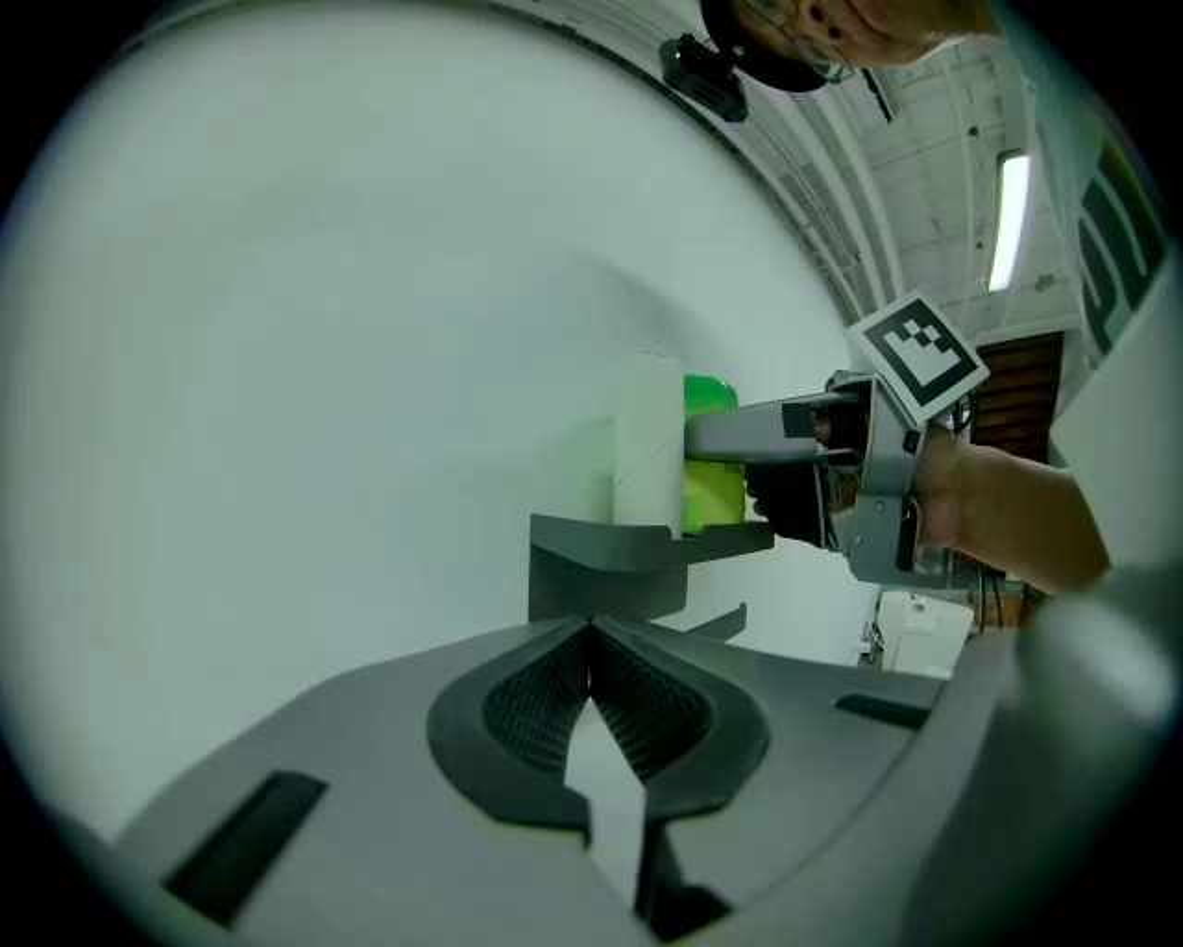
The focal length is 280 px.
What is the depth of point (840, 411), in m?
0.122
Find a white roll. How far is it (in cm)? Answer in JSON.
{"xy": [651, 415], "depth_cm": 14.0}
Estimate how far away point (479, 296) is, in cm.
17.8
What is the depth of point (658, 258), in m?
0.281
